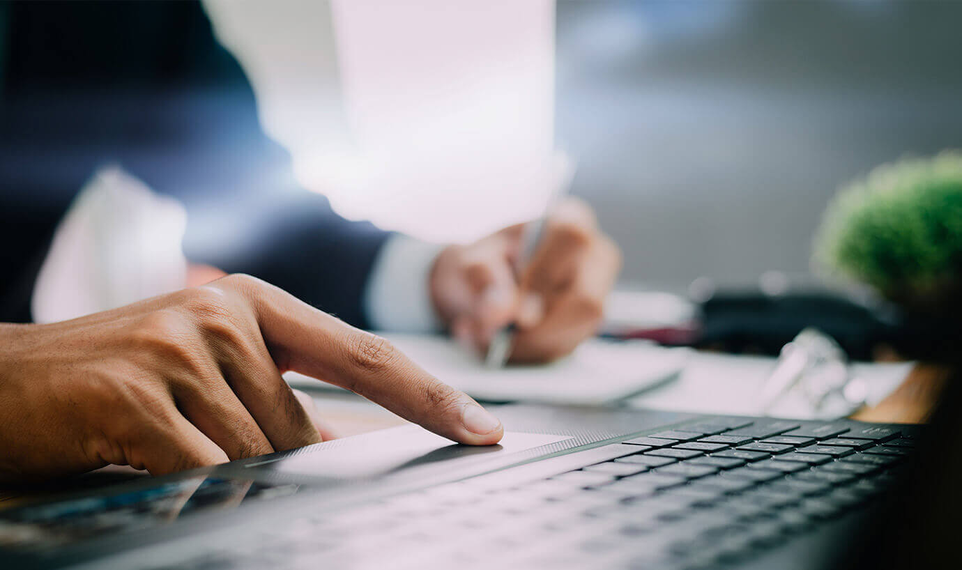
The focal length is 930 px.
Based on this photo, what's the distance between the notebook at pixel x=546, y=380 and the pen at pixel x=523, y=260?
Around 5.0 inches
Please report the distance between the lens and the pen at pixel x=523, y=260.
Around 20.8 inches
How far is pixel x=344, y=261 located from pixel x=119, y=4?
Around 10.2 inches
